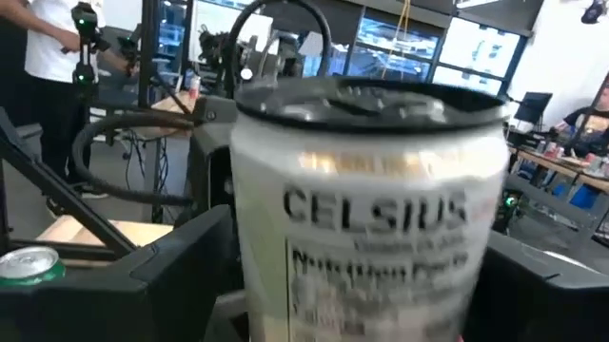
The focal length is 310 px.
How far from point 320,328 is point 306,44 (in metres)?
4.498

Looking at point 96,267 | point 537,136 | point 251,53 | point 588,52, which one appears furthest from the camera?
point 588,52

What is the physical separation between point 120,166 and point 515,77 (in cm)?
500.5

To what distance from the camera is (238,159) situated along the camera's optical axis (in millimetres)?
60

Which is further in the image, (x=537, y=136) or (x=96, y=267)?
(x=537, y=136)

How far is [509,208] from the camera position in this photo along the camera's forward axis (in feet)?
10.373

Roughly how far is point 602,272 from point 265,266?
3.707 meters

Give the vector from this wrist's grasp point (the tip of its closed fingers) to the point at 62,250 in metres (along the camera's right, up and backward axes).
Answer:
(-0.416, -0.121, -0.408)

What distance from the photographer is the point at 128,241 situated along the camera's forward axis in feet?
1.654

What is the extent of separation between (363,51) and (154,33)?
10.645 feet

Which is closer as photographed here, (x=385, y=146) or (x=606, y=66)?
(x=385, y=146)

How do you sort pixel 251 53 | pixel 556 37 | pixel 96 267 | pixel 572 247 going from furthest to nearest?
pixel 556 37 → pixel 572 247 → pixel 96 267 → pixel 251 53

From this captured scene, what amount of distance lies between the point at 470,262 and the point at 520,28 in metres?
5.541

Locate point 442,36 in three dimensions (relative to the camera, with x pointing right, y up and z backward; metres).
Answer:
(1.972, 1.859, -4.325)

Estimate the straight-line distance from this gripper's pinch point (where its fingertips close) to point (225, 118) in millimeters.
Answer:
136

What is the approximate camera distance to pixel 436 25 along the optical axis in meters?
4.260

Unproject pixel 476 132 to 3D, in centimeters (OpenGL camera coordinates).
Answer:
(3.1, 0.6, -5.4)

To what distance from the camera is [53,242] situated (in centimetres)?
53.2

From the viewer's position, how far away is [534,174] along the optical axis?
334.9 centimetres

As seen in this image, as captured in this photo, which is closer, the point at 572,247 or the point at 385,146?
the point at 385,146

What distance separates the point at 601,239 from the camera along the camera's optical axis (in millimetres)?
2840

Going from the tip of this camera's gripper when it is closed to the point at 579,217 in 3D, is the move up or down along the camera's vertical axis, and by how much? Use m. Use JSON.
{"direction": "down", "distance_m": 0.415}

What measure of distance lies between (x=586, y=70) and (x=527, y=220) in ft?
5.830

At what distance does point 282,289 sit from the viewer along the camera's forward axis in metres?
0.062

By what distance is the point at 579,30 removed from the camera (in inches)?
139.62

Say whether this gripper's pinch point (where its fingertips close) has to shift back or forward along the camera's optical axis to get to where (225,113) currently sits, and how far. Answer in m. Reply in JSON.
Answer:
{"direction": "forward", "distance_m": 0.107}

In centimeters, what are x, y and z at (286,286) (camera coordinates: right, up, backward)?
(-0.3, -2.3, -6.1)
